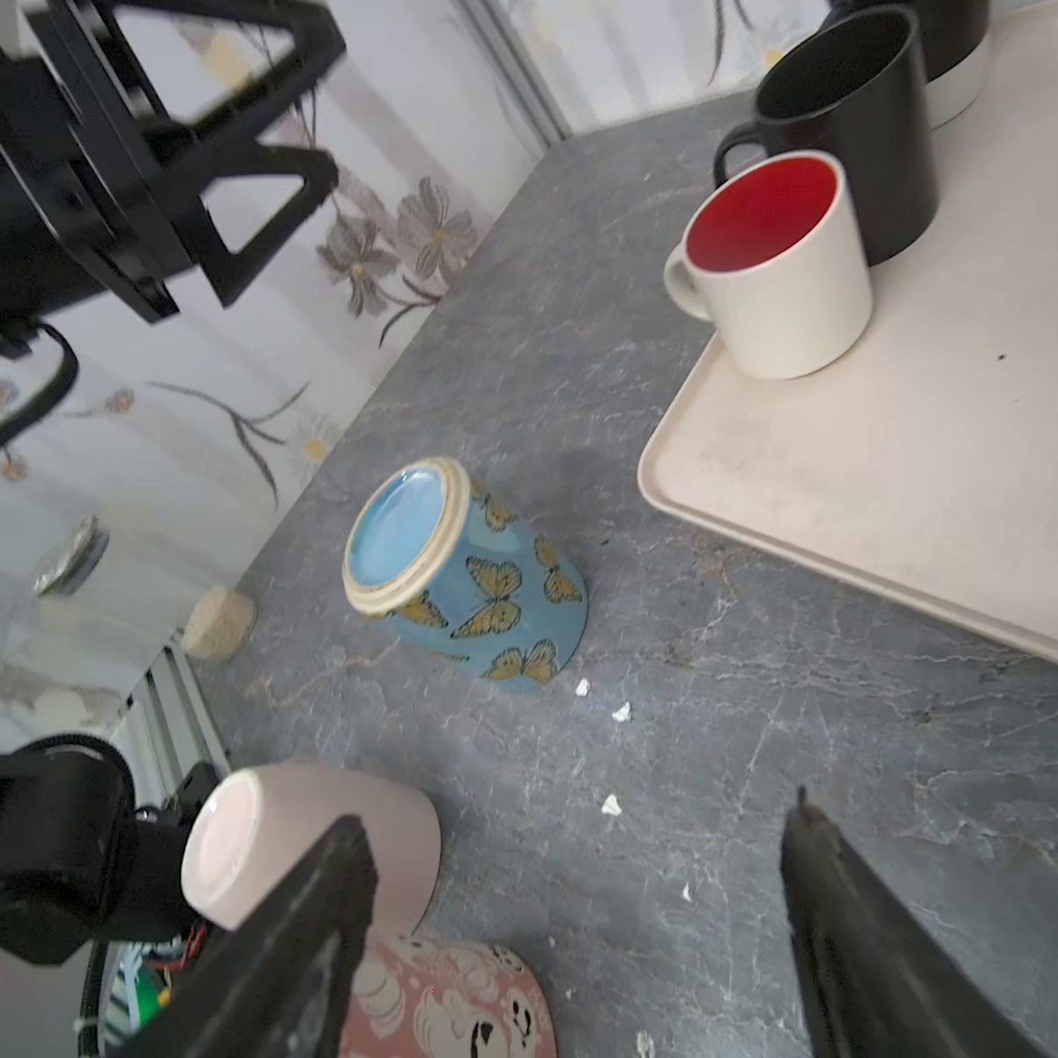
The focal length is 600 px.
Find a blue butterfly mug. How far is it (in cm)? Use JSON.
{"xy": [452, 570], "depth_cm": 27.6}
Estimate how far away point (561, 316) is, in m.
0.535
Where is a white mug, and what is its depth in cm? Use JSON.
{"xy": [763, 270], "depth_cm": 29.0}
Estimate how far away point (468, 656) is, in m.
0.310
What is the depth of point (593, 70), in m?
0.685
